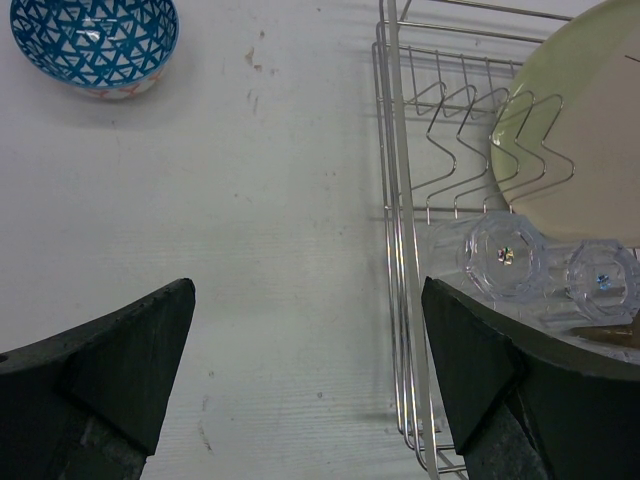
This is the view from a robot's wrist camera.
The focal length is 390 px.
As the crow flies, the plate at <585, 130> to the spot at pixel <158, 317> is 37.0 centimetres.
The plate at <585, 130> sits 33.4 centimetres from the camera.
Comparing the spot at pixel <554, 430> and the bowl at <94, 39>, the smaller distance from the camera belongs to the spot at pixel <554, 430>.
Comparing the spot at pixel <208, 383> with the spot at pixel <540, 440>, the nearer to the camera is the spot at pixel <540, 440>.
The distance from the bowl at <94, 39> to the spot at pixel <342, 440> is 41.1 centimetres.
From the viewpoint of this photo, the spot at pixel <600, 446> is 6.0 centimetres away.
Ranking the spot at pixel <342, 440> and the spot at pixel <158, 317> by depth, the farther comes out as the spot at pixel <342, 440>.
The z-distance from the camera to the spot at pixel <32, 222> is 31.4 centimetres.
